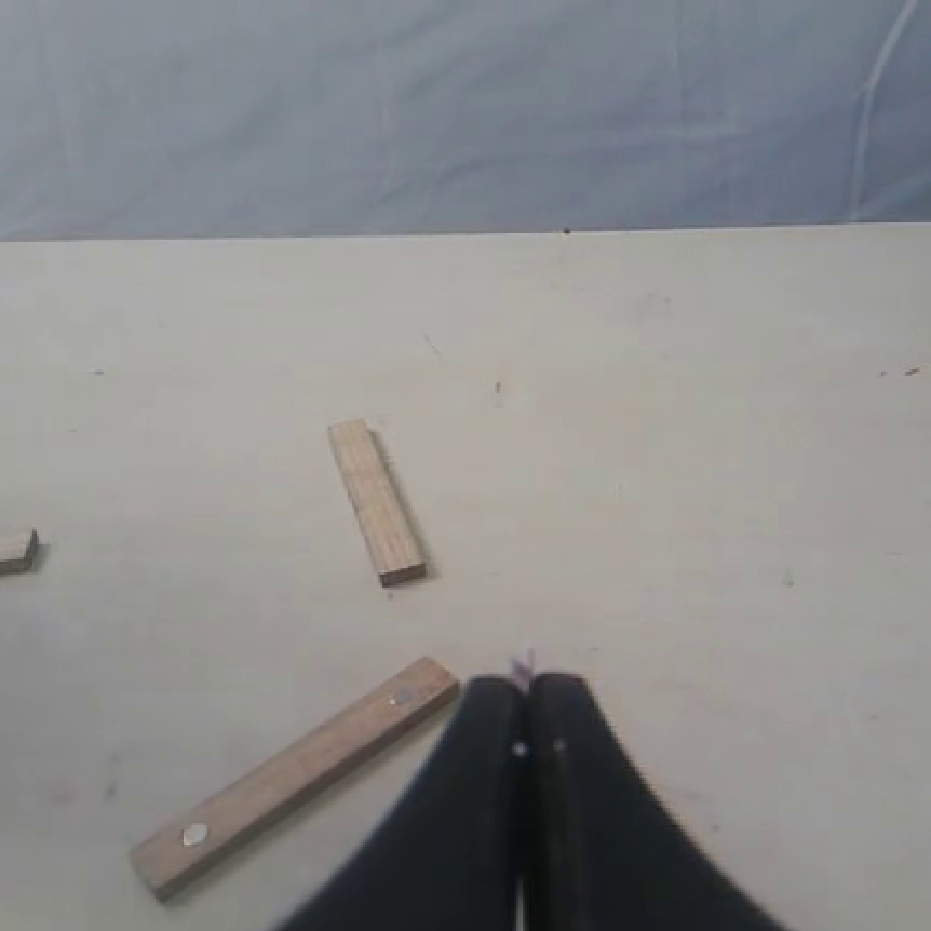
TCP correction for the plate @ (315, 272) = plate not found
